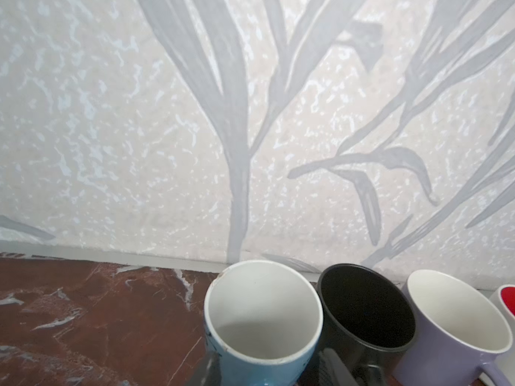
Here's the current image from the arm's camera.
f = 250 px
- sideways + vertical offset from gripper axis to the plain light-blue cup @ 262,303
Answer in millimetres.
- 4 mm left and 70 mm down
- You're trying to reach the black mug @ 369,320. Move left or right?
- right
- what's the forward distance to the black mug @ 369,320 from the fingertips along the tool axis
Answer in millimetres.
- approximately 111 mm
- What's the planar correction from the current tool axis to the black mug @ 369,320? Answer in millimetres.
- 96 mm right and 98 mm down
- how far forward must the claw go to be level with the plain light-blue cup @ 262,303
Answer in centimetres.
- approximately 10.4 cm
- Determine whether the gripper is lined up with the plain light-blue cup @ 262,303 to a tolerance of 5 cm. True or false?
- false
